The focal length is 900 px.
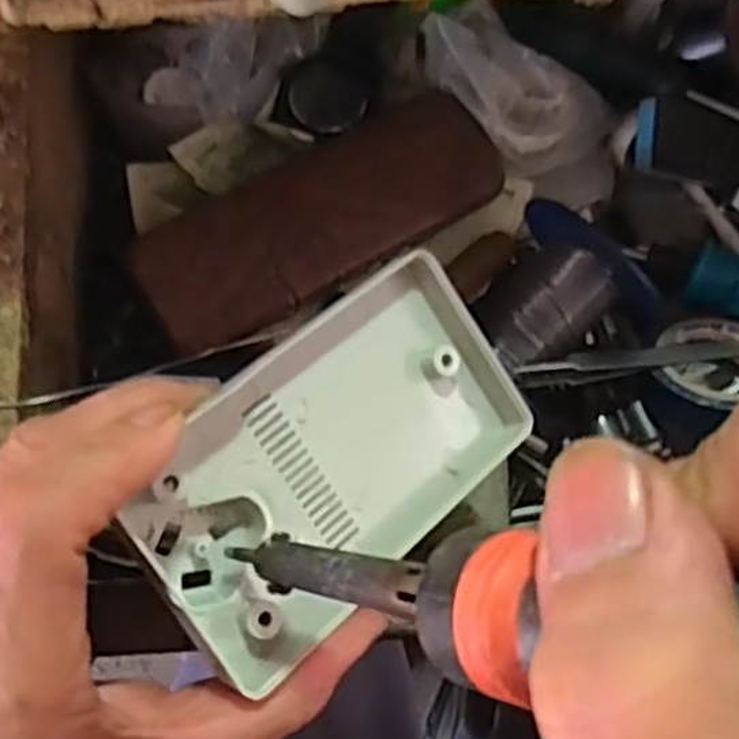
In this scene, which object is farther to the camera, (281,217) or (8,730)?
(281,217)

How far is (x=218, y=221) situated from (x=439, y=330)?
0.11 metres

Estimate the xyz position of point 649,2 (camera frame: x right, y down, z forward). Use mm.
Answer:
(120, -158, 386)

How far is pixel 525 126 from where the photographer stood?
1.162 feet

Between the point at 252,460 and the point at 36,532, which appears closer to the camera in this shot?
the point at 36,532

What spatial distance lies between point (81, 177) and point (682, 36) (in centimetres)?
25.9

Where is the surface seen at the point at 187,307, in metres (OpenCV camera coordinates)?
(-0.067, -0.023, 0.324)

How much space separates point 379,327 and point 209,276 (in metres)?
0.09

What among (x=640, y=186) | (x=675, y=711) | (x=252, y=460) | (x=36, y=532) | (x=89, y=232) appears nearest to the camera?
(x=675, y=711)

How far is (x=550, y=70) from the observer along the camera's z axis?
0.35 m

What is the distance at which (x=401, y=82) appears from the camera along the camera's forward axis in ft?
1.25

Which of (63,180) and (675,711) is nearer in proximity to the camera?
(675,711)

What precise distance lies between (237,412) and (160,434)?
0.04 meters

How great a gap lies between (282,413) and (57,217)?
5.05 inches

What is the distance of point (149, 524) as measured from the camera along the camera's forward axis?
22.1cm

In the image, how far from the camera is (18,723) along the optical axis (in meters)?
0.17

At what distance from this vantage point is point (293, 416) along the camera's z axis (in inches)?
9.60

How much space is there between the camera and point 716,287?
356 mm

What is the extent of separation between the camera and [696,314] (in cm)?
36.4

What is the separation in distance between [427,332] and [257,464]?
0.220 feet

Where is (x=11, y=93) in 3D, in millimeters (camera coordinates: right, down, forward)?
(-115, -89, 279)

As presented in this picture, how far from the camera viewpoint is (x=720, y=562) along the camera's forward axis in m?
0.10

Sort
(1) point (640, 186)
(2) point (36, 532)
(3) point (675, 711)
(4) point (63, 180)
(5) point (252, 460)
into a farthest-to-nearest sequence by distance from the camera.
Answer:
(1) point (640, 186)
(4) point (63, 180)
(5) point (252, 460)
(2) point (36, 532)
(3) point (675, 711)
